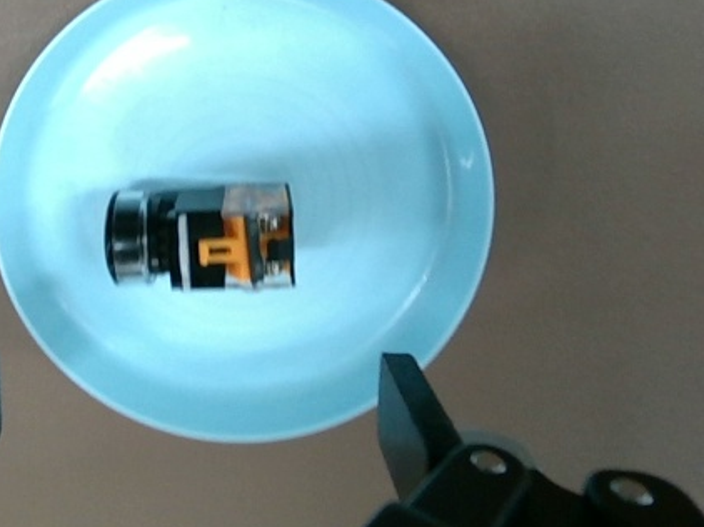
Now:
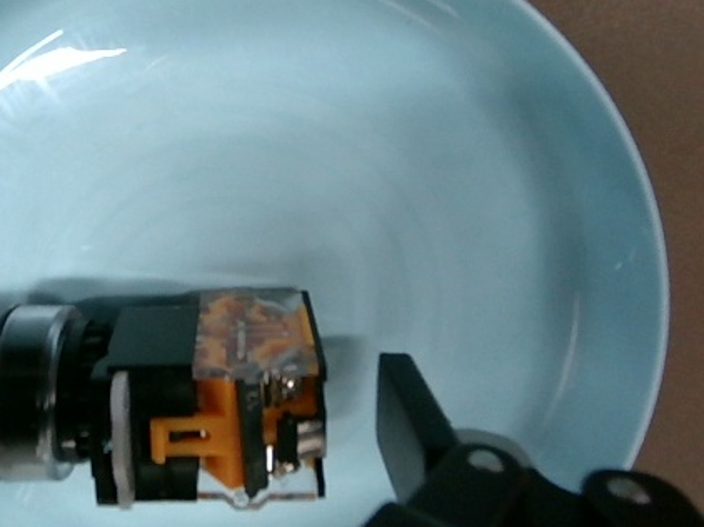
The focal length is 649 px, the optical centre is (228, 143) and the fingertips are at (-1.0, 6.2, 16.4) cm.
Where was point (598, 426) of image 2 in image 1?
[461, 261]
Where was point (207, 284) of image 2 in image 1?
[229, 180]
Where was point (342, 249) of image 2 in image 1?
[309, 158]
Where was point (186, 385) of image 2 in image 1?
[218, 222]
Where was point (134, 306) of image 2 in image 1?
[186, 191]
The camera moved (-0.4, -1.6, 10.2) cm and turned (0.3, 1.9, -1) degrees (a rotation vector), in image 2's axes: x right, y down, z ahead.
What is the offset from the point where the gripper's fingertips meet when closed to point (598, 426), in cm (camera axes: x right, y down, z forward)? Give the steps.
In image 1: (461, 261)
Lens distortion: small
Without the rotation = (461, 261) rotated by (-0.3, -1.9, 1) degrees = (435, 267)
Parallax in x = 435 - 598 = -163 px
Pixels from centre = 435 - 228 = 207 px
Depth = (focal length * move right - pixels from centre * move ahead) / parallax = (649 * (-0.4) - 207 * 10.2) / (-163) = (-259.6 - 2111.4) / (-163) = -2371 / (-163) = 14.5 cm
Right of the camera: about 8.4 cm
Down from the camera: about 6.4 cm
From the fingertips = (right, down, depth) - fingertips = (8.4, 6.4, 14.5) - (-1.0, 6.2, 16.4) = (9.4, 0.2, -1.9) cm
If I closed now, would that point be between the fingertips? no
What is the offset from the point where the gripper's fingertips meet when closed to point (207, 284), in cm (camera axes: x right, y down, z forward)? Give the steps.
In image 1: (229, 180)
Lens distortion: small
Without the rotation = (229, 180) rotated by (-0.3, -1.9, 1) degrees = (207, 183)
Parallax in y = 183 - 284 = -101 px
Pixels from centre = 183 - 143 = 40 px
Depth = (focal length * move down - pixels from centre * move ahead) / parallax = (649 * (-1.6) - 40 * 10.2) / (-101) = (-1038.4 - 408) / (-101) = -1446.4 / (-101) = 14.3 cm
Right of the camera = (x - centre x) * depth / focal length = (207 - 228) * 14.3 / 649 = -0.5 cm
Down from the camera = (y - centre y) * depth / focal length = (284 - 143) * 14.3 / 649 = 3.1 cm
From the fingertips = (right, down, depth) - fingertips = (-0.5, 3.1, 14.3) - (-1.0, 6.2, 16.4) = (0.5, -3.1, -2.1) cm
If I closed now, would that point be between the fingertips? no
